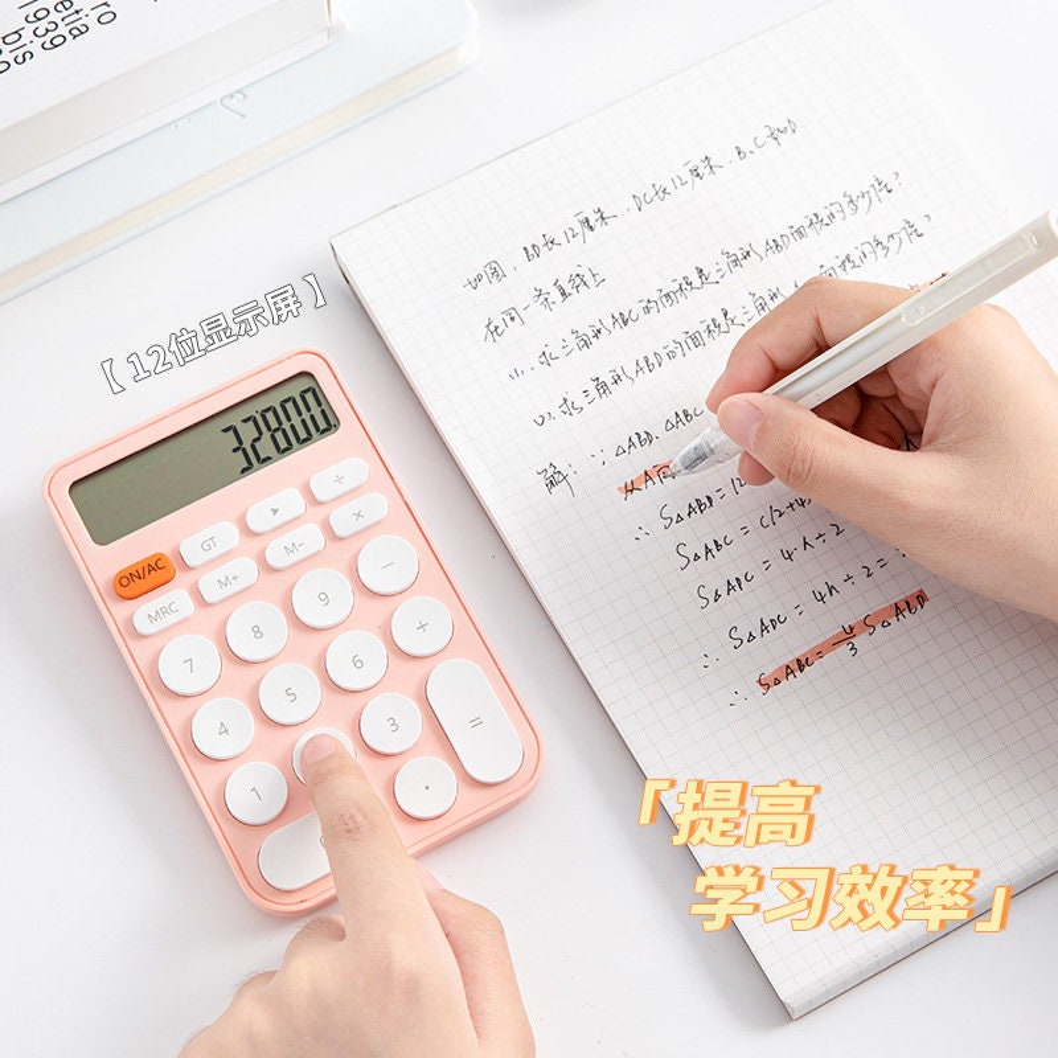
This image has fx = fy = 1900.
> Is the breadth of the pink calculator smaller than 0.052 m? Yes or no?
No
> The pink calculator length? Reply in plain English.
I'd say 0.145 m.
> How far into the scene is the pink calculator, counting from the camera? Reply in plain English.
Somewhere near 0.550 m.
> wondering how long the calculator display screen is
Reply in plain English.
About 0.080 m.
